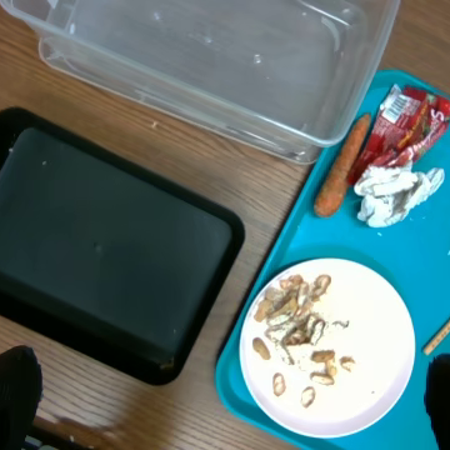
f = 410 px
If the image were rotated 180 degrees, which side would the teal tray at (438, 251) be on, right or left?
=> left
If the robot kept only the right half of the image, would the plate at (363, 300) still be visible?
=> yes
